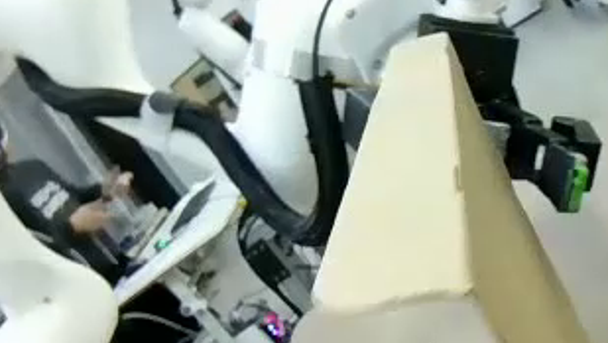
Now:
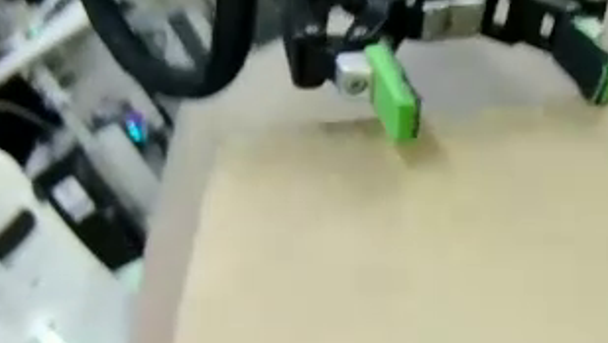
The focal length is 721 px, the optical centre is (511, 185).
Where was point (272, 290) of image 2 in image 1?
out of view
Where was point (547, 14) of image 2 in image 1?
moved
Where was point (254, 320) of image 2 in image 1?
out of view
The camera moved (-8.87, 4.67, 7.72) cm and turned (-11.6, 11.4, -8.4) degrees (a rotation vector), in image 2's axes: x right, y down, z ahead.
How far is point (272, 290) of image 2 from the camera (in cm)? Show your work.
Match in image 1: out of view, so can't triangulate
Estimated depth ~ 22.7 cm
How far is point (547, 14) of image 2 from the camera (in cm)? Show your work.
Match in image 1: it moved, so can't triangulate
Estimated depth ~ 32.7 cm
